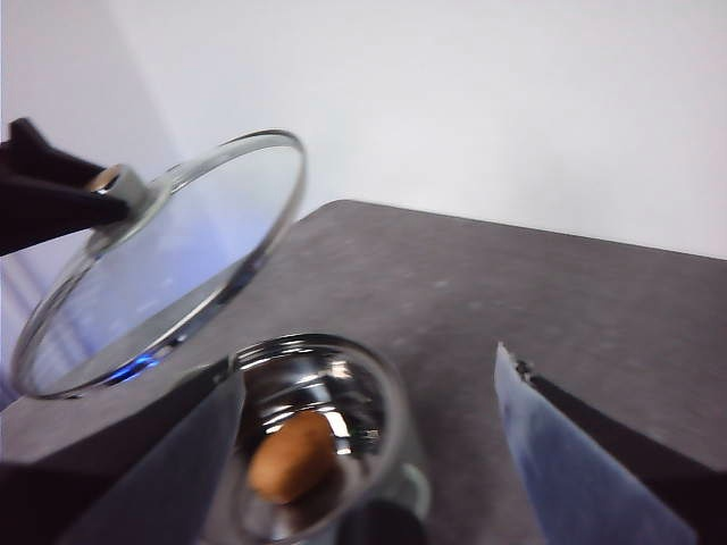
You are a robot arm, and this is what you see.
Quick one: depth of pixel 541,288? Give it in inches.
Roughly 28.5 in.
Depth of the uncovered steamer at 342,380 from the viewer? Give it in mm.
Roughly 518 mm.
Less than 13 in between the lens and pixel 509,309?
No.
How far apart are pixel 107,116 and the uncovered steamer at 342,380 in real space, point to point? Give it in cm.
Roughly 120.7 cm.
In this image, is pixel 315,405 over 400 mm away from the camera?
Yes.
